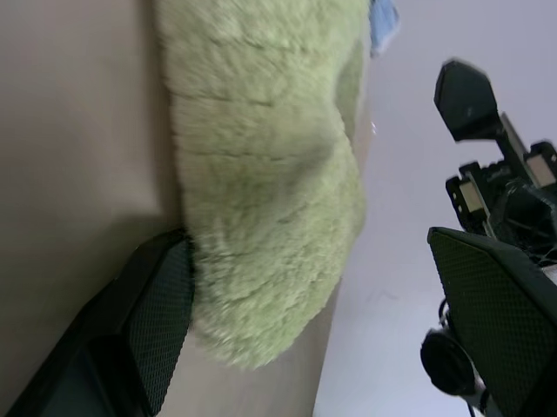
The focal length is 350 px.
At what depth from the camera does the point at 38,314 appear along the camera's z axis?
0.064 metres

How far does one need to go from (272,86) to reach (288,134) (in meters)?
0.012

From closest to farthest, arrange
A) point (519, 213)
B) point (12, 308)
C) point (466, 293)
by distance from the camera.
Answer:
point (12, 308)
point (466, 293)
point (519, 213)

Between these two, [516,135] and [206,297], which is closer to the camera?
[206,297]

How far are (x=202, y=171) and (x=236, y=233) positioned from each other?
1.7 centimetres

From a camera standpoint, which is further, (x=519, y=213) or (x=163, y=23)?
(x=519, y=213)

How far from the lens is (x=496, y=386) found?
0.233ft

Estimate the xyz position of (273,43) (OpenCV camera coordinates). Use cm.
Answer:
(-0.1, -3.8, 7.7)

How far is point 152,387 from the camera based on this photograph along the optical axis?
0.218 feet

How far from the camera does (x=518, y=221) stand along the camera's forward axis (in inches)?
6.85

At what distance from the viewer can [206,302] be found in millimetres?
86

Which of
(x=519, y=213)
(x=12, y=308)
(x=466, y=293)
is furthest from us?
(x=519, y=213)

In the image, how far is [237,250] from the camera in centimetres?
8.5

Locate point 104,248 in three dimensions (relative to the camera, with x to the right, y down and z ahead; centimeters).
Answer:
(-3.7, 0.8, 7.3)

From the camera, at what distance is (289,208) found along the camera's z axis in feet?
0.308

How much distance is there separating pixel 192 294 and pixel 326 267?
52 millimetres

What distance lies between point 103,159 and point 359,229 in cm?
10.9

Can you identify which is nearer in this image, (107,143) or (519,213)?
(107,143)

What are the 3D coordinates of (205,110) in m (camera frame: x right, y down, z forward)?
(-0.016, -0.022, 0.075)

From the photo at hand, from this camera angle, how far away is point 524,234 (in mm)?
177

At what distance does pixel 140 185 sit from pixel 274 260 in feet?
0.130

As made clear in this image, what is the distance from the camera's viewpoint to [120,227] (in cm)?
7.5
